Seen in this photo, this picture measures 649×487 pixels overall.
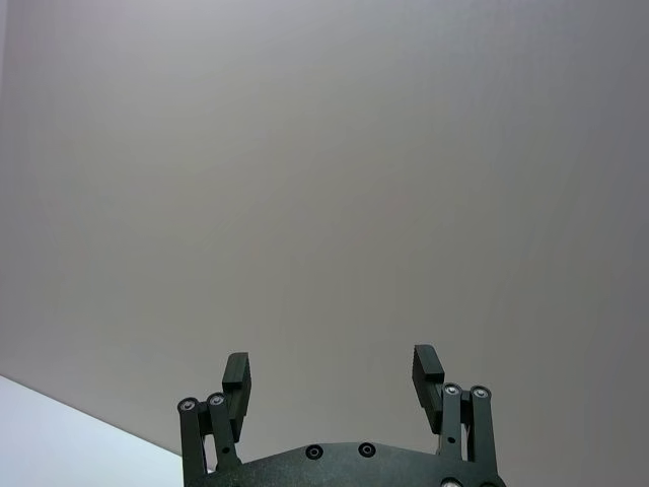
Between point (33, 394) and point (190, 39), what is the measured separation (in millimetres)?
549

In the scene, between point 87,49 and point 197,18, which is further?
point 87,49

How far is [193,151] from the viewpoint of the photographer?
49.3 centimetres

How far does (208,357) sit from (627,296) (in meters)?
0.42

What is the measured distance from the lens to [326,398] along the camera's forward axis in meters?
0.41

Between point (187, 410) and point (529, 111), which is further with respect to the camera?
point (529, 111)

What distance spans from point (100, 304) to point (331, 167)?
396 mm

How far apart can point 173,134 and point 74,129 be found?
0.683ft

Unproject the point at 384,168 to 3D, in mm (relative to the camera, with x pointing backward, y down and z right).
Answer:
(-384, -72, 60)

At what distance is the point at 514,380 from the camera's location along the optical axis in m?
0.33

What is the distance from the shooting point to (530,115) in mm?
327

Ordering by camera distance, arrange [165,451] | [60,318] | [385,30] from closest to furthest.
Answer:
[385,30] → [165,451] → [60,318]

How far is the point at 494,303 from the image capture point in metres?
0.34

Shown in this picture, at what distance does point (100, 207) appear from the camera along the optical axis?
0.57m

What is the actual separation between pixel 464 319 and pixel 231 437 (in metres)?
0.27

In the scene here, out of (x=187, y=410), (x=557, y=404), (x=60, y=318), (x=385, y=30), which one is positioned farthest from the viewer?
(x=60, y=318)

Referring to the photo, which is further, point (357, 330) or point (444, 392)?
point (357, 330)

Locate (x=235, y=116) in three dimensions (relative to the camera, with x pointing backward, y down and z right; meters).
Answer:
(-0.464, -0.149, -0.101)

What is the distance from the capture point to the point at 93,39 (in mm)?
578

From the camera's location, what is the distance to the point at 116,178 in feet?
1.82

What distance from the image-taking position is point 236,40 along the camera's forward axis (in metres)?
0.46

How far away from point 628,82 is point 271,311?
0.37 m

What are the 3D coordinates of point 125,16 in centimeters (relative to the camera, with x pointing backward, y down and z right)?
(-54.6, -31.4, -27.2)
